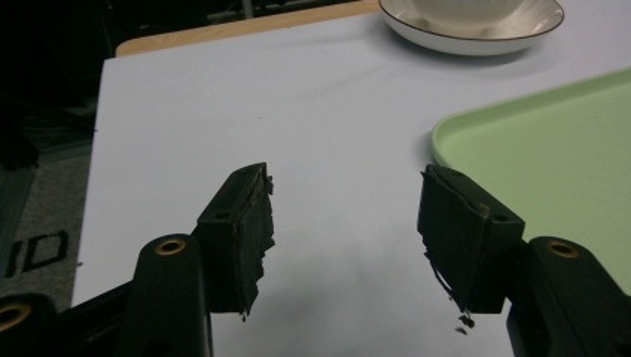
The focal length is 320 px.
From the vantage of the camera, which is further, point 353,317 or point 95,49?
point 95,49

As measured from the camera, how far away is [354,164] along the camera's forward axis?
0.736 feet

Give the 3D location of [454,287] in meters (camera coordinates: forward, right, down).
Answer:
(0.085, 0.037, 0.029)

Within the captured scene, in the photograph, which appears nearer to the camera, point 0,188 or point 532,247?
point 532,247

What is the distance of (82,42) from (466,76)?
1.369 metres

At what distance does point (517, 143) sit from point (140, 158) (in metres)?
0.272

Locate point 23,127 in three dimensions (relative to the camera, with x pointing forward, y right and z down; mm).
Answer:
(1184, -1081, -191)

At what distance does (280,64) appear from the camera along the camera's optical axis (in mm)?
322

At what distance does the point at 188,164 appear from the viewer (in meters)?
0.229

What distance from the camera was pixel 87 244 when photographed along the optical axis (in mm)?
186

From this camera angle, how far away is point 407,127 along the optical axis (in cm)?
25.0

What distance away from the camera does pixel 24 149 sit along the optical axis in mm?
1105

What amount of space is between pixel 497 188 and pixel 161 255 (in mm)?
199

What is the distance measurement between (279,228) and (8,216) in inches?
48.05

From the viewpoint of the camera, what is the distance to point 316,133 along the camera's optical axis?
9.78 inches

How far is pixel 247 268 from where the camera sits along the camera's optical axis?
0.264 ft

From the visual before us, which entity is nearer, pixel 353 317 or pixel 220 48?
pixel 353 317
